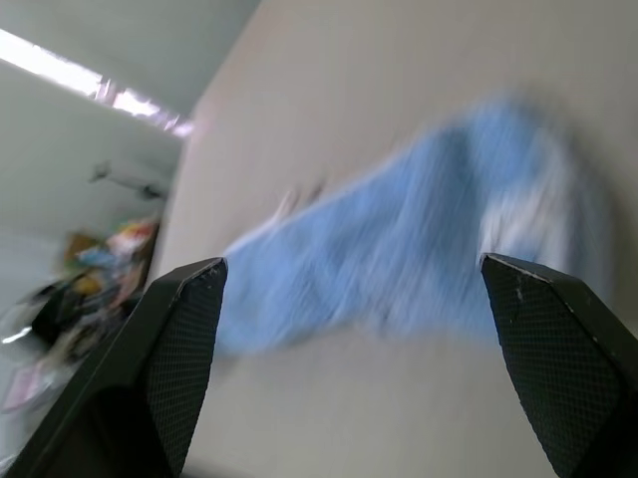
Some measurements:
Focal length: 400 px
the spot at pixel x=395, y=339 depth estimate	19.8 centimetres
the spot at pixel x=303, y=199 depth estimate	33.5 centimetres
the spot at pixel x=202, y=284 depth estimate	8.4 centimetres
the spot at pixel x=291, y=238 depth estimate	30.2 centimetres
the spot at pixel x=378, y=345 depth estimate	20.9 centimetres
